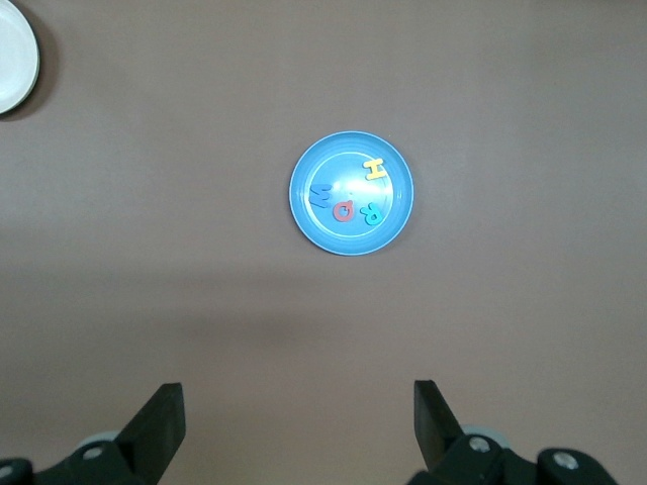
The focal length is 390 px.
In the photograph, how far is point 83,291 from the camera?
0.67 meters

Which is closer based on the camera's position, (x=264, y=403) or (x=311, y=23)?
(x=311, y=23)

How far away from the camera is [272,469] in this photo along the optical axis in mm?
679

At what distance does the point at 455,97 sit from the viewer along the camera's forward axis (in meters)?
0.63

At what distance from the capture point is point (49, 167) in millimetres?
655

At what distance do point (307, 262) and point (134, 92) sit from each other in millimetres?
402

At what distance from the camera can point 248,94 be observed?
25.18 inches

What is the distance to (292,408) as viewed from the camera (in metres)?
0.67

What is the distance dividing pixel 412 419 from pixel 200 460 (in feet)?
1.24

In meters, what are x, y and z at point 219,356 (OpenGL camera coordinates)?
(-0.181, -0.192, -0.668)

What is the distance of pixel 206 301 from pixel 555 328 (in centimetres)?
58.8

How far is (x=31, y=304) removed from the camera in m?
0.67

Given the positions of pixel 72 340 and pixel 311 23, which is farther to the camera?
pixel 72 340

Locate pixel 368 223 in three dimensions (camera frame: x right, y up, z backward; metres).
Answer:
(0.070, 0.033, -0.641)

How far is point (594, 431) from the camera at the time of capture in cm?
65.9

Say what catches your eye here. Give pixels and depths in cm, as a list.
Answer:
- blue plate (334, 232): 64.3 cm

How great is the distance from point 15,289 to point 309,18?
678mm
